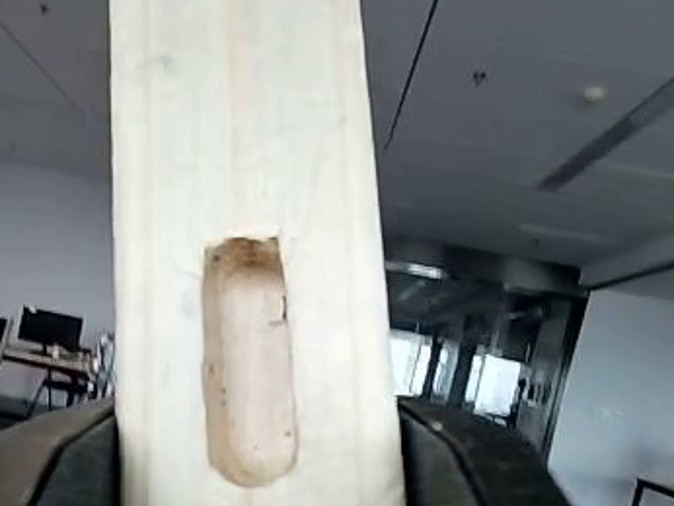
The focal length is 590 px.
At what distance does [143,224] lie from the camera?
89 mm

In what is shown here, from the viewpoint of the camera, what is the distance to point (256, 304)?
87mm

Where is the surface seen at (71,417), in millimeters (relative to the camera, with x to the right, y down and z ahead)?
(-36, 22, 74)

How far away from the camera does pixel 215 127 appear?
0.097 m

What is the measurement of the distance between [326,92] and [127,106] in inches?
1.25

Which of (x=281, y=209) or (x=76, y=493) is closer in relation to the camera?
(x=76, y=493)

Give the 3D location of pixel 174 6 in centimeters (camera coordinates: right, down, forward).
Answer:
(-2.7, -4.0, 10.4)

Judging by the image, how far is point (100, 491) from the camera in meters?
0.069

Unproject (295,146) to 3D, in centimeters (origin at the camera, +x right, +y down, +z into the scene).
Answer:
(-0.7, -1.6, 9.7)

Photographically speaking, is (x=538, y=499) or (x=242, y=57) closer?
(x=538, y=499)

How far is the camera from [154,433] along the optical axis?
7.6 cm

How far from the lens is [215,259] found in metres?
0.089

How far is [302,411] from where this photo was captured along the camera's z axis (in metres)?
0.080

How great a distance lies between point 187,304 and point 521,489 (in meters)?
0.050

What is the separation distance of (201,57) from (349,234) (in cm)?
3.8

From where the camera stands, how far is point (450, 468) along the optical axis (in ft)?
0.221

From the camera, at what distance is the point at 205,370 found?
81 millimetres

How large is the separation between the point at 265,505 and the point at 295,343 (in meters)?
0.023

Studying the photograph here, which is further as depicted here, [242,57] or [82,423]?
[242,57]
